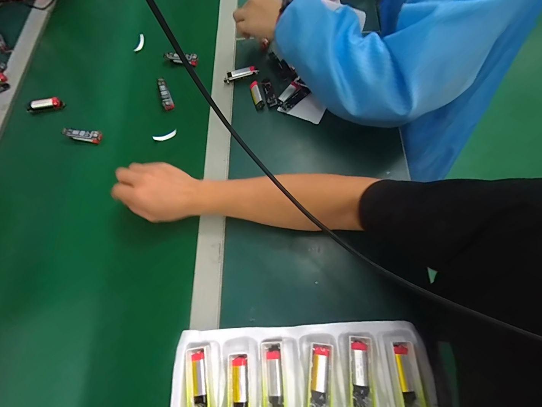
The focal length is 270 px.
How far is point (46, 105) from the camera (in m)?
0.51
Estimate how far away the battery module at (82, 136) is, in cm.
48.8
